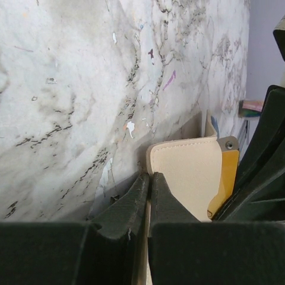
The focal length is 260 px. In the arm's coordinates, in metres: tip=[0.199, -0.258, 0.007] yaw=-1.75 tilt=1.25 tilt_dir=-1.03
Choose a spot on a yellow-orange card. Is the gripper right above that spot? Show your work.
Yellow-orange card: at (226, 172)
Where the gripper would land: (141, 176)
Gap right in the picture ~ 0.045 m
Gap up in the picture ~ -0.005 m
Picture right, in the arm's axes = (cos(yaw), sin(yaw)) = (cos(-1.75), sin(-1.75)) = (-0.178, -0.984)
Picture up, in the arm's axes = (-sin(yaw), cos(yaw)) = (0.984, -0.178)
Move = gap right * picture right + gap up * picture up = 0.045 * (-0.178, -0.984) + (-0.005) * (0.984, -0.178) = (-0.013, -0.043) m
Target = tip + move = (0.199, -0.258) + (-0.013, -0.043) = (0.186, -0.301) m
Distance to move = sqrt((-0.013)**2 + (-0.043)**2) = 0.045 m
Lined up (within 0.02 m)? 0.045 >= 0.02, so no
